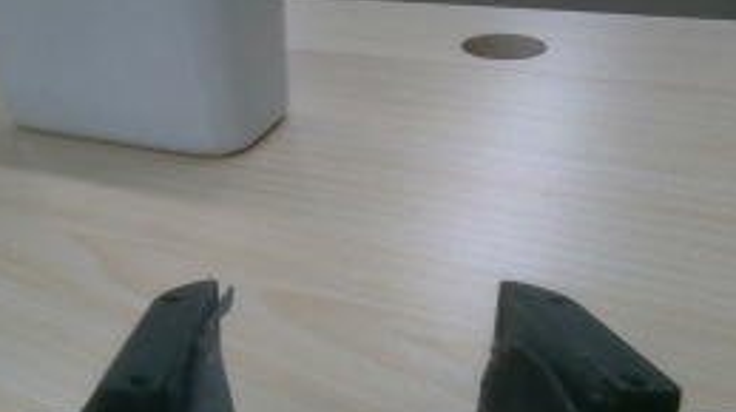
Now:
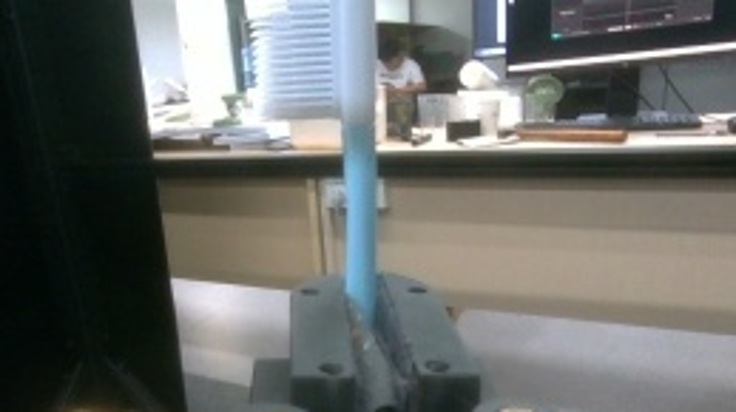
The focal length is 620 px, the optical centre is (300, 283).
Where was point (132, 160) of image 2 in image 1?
out of view
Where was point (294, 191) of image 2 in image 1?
out of view
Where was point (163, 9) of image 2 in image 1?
out of view
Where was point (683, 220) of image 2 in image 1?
out of view
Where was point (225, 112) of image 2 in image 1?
out of view
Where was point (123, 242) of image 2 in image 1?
out of view
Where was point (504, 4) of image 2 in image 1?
out of view
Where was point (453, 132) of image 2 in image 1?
out of view
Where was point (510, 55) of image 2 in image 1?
out of view
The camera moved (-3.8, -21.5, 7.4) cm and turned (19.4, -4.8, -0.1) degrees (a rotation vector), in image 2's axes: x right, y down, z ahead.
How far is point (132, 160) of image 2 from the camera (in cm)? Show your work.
Same point in image 1: out of view, so can't triangulate
Depth by eye ≈ 133.6 cm
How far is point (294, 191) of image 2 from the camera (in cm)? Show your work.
Same point in image 1: out of view, so can't triangulate
Depth by eye ≈ 171.0 cm
